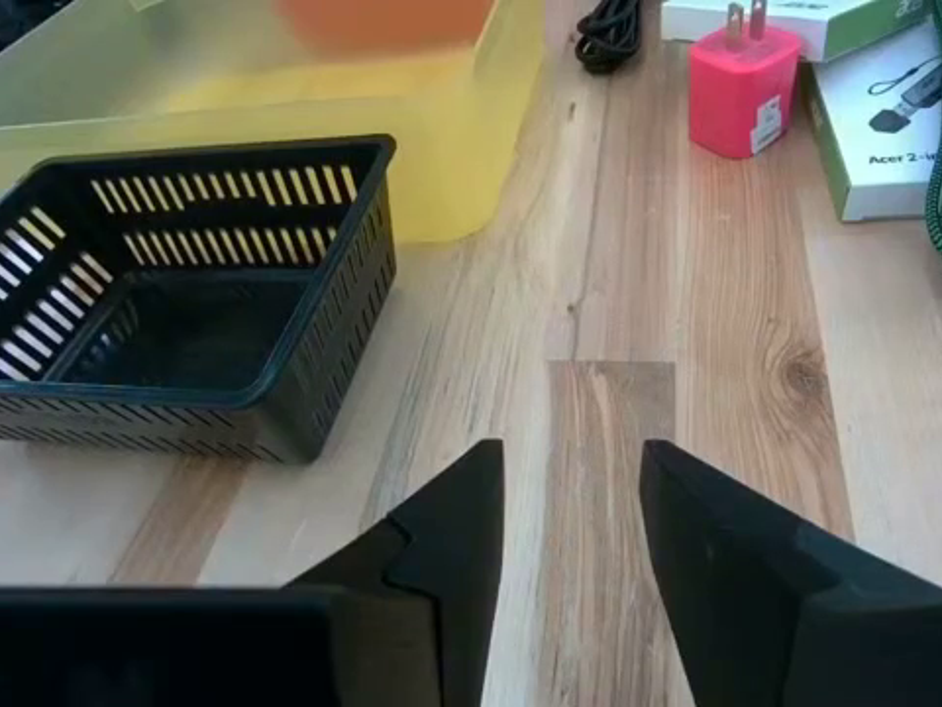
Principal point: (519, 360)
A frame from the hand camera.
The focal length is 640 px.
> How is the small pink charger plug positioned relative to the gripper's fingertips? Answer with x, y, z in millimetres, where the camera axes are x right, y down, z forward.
73, -129, 125
